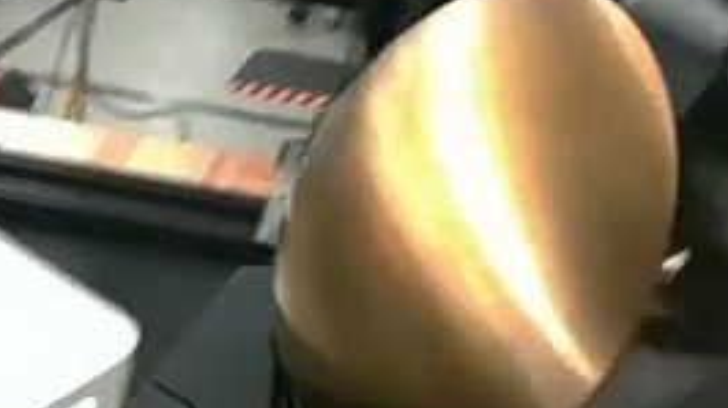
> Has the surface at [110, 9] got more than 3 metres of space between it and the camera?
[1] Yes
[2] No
1
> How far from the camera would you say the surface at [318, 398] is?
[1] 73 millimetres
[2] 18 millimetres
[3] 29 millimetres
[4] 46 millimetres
1
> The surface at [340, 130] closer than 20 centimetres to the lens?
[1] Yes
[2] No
1
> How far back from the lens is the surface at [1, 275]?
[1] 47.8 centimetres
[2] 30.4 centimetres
1
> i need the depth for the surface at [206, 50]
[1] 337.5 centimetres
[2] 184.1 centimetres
1
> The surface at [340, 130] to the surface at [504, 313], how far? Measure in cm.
1.9 centimetres
